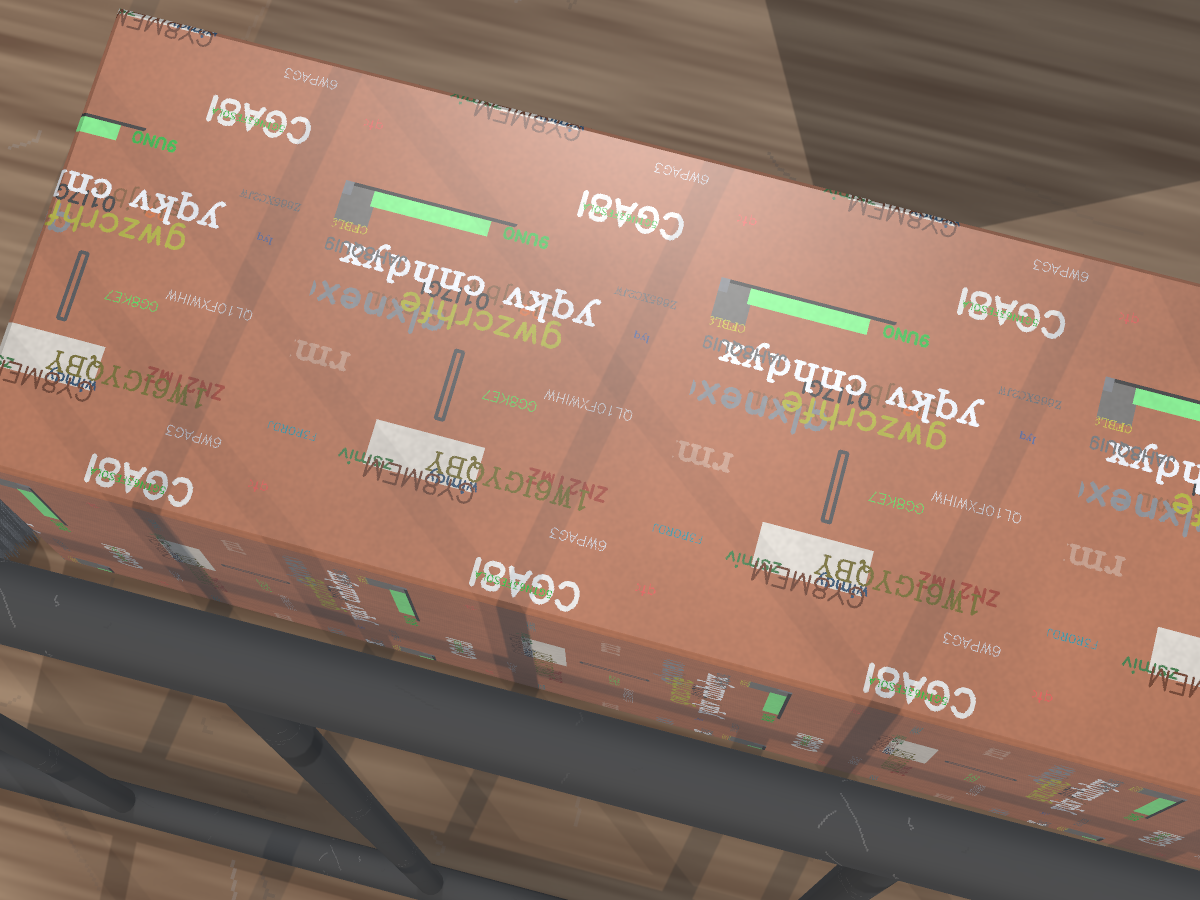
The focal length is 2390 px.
Prompt: camera to the spot at [365, 869] distance pls
Tell me briefly.
Response: It's 37.4 cm away.

Prompt: camera to the spot at [729, 771] distance pls
Tell me briefly.
Response: It's 16.6 cm away.

Prompt: camera to the spot at [1089, 495] distance pls
Tell me briefly.
Response: It's 32.7 cm away.

Prompt: camera to the spot at [738, 579] distance pls
Tell me briefly.
Response: It's 32.4 cm away.

Prompt: camera to the spot at [42, 632] distance pls
Tell me briefly.
Response: It's 16.8 cm away.

Prompt: camera to the spot at [1072, 531] distance pls
Tell me briefly.
Response: It's 32.5 cm away.

